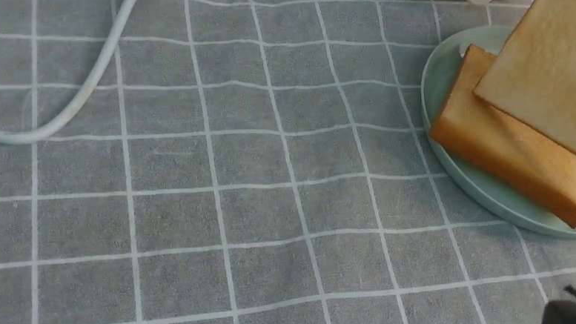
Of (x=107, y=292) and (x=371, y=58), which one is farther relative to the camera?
(x=371, y=58)

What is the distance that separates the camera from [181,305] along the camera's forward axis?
0.342 metres

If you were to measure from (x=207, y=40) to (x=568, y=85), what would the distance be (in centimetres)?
23.0

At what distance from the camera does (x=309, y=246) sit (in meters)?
0.380

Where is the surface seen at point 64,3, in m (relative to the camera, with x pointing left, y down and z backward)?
(0.141, -0.100, -0.436)

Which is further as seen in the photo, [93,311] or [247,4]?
[247,4]

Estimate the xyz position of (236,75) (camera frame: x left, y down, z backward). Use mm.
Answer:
(33, -56, -439)

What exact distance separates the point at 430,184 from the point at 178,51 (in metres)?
0.183

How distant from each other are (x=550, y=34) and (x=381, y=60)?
0.123m

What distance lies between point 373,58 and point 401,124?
6.0 centimetres

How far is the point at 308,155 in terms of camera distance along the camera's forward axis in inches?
16.40

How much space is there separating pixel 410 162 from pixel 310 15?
138mm

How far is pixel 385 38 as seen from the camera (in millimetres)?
493

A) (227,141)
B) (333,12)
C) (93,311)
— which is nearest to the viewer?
(93,311)

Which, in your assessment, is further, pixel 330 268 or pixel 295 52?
pixel 295 52

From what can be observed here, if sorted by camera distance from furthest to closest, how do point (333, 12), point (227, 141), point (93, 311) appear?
point (333, 12) > point (227, 141) > point (93, 311)

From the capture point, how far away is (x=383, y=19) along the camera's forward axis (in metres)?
0.503

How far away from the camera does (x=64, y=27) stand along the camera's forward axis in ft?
1.393

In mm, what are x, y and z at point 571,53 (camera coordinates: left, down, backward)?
(-168, -64, -390)

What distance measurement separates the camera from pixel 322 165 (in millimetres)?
414

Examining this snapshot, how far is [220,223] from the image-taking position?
0.374 meters

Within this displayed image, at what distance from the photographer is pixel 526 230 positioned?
1.409ft

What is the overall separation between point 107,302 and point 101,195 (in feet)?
0.200
